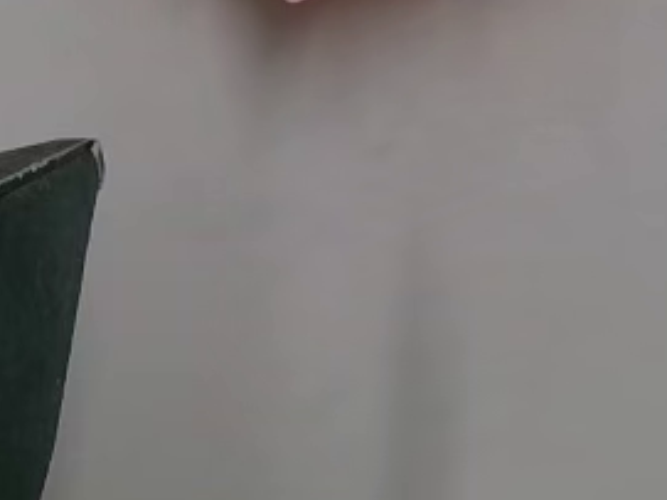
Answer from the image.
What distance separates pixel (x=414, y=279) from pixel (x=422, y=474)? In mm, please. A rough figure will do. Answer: 41 millimetres
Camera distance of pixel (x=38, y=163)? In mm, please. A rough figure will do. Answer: 84 millimetres
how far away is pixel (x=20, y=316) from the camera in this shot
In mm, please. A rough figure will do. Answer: 79 millimetres
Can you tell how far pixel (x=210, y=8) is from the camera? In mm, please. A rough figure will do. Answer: 216 millimetres
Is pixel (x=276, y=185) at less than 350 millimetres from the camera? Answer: yes
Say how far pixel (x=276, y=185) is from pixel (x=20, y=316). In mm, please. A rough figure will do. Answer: 132 millimetres
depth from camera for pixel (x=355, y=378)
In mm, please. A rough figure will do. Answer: 206 millimetres
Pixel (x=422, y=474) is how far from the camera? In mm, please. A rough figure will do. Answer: 207 millimetres
